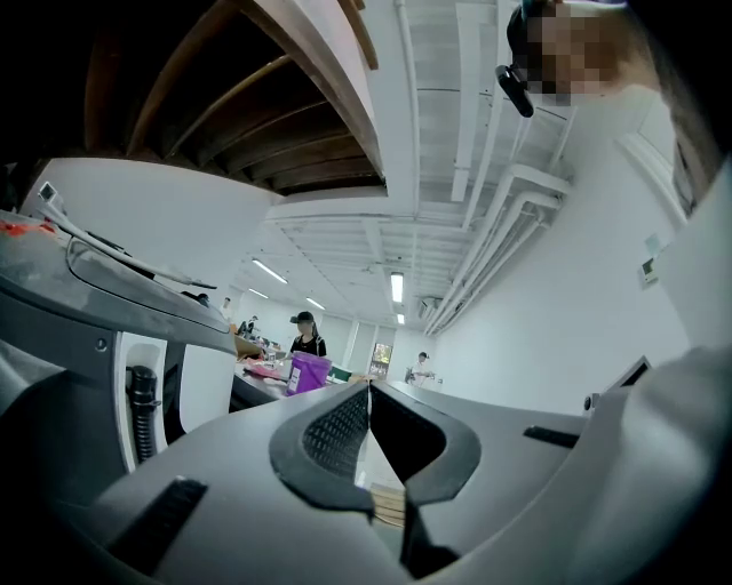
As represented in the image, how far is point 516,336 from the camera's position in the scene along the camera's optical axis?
52.51 inches

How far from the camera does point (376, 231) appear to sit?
7.008 ft

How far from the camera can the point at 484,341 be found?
203.9 cm

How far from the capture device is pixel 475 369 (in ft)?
6.916

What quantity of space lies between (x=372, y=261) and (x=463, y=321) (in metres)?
2.103

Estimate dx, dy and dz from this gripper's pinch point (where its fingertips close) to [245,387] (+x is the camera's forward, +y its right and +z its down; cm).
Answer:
(39.8, -44.1, 27.8)

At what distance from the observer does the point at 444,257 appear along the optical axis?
239.5cm

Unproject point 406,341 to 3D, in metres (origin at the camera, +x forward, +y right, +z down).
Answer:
(5.180, 1.282, 1.382)

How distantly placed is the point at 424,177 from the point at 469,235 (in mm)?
936

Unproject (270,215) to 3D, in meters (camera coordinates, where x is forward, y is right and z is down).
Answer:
(1.973, -1.238, -1.067)

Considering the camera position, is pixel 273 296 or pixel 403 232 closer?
pixel 403 232

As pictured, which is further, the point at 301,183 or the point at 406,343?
the point at 406,343

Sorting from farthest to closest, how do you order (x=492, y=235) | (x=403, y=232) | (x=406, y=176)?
(x=403, y=232) → (x=492, y=235) → (x=406, y=176)

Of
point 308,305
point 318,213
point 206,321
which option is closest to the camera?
point 206,321

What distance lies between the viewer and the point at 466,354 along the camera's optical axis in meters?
2.595

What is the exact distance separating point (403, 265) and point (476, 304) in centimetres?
138.4

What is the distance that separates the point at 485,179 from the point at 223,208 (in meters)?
2.324

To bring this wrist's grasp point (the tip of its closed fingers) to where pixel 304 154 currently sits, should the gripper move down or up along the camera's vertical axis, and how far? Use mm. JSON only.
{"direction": "up", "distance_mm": 1097}

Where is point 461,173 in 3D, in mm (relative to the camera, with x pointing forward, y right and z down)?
(960, 671, -865)

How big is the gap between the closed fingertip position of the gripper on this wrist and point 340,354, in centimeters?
564.6

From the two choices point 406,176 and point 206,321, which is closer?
point 206,321

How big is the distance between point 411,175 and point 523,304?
60.60 inches

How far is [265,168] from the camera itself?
1159 millimetres

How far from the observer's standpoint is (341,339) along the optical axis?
5.518m

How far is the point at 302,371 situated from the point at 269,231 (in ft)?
8.882

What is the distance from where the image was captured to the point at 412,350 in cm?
503.9

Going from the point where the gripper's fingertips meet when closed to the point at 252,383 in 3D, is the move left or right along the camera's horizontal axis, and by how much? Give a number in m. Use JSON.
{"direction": "left", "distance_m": 0.428}
